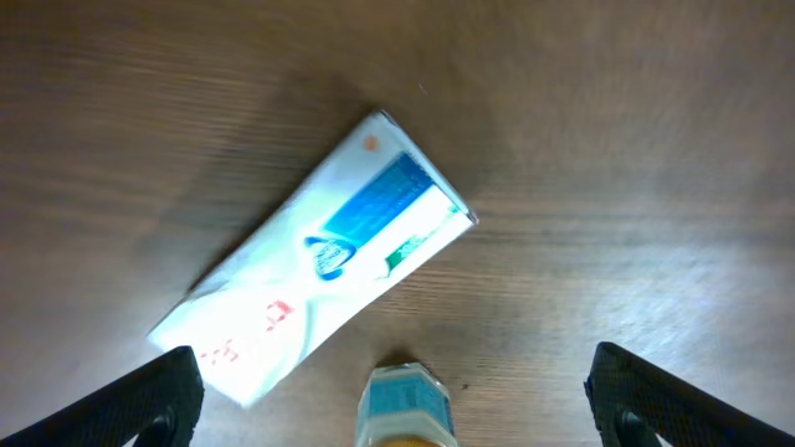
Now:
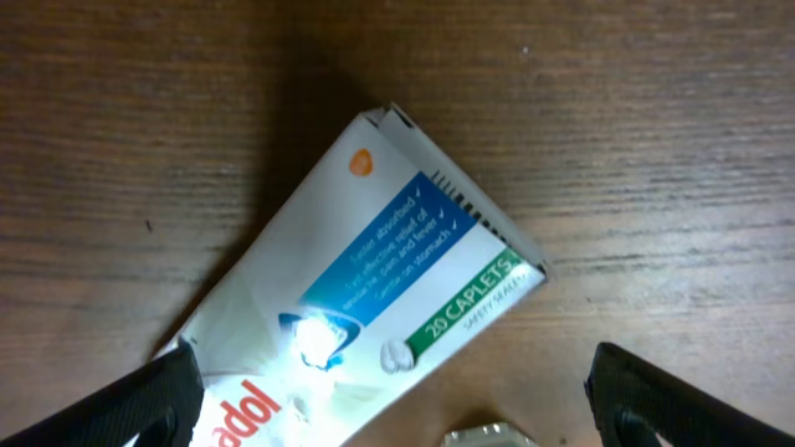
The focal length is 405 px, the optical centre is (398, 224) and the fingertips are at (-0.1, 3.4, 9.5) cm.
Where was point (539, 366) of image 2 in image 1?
[444, 317]
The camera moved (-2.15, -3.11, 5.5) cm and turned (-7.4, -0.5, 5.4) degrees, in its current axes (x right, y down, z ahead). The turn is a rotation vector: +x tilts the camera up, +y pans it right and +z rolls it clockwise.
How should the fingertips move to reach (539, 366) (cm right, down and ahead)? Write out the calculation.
Match in image 1: (444, 317)
Lens distortion: small
Without the rotation = (444, 317) rotated by (7.4, 0.5, -5.4) degrees = (453, 259)
Disparity in y = 259 - 366 = -107 px
Pixels from centre = 259 - 224 = 35 px
Depth = (focal length × move down - pixels from centre × move ahead) / disparity = (405 × (-3.11) - 35 × 5.5) / (-107) = (-1259.55 - 192.5) / (-107) = -1452.05 / (-107) = 13.6 cm
Right of the camera = (x - centre x) × depth / focal length = (539 - 398) × 13.6 / 405 = 4.7 cm
Down from the camera = (y - centre y) × depth / focal length = (366 - 224) × 13.6 / 405 = 4.8 cm
Offset = (right, down, depth) - fingertips = (4.7, 4.8, 13.6) - (-0.1, 3.4, 9.5) = (4.8, 1.4, 4.1) cm
Is that point where the fingertips would close? no
